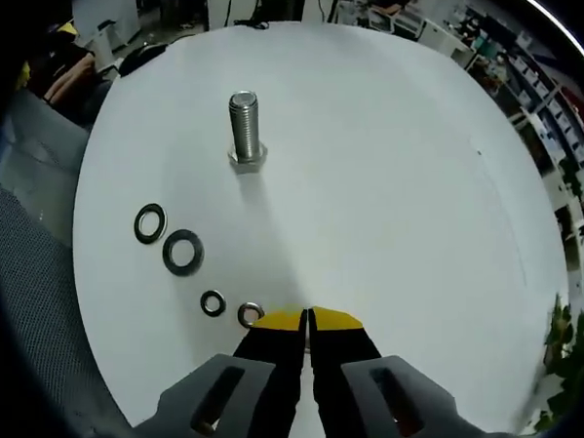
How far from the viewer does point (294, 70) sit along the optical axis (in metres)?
0.236

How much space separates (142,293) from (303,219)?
0.482 feet

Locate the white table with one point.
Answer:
(392,179)

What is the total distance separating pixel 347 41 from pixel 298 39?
116 millimetres

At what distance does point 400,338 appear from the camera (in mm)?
134

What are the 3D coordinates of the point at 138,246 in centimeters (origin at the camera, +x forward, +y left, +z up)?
(13.9, 13.0, -2.3)

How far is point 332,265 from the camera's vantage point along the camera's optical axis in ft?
0.497

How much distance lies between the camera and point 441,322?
0.141 m

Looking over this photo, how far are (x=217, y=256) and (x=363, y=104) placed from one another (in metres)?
0.237

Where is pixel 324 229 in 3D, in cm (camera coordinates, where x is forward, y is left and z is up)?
(16.0, -2.5, -0.8)

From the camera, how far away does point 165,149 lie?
0.568ft

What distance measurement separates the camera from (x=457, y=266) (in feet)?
0.529

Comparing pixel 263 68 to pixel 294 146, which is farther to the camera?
pixel 263 68

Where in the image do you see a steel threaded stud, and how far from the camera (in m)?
(245,130), 0.132 m

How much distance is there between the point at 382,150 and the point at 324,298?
160mm

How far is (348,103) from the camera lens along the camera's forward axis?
21.9 centimetres

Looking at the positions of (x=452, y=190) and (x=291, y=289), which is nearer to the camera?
(x=291, y=289)

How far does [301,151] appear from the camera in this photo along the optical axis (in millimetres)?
184

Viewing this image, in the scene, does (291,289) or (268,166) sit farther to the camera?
(268,166)
